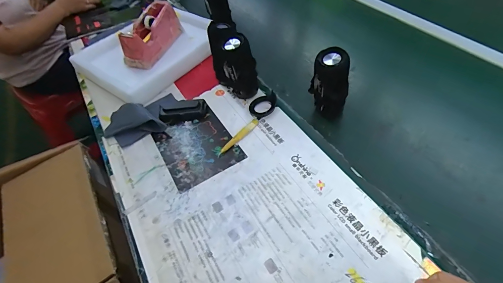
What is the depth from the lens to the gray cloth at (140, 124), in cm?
63.9
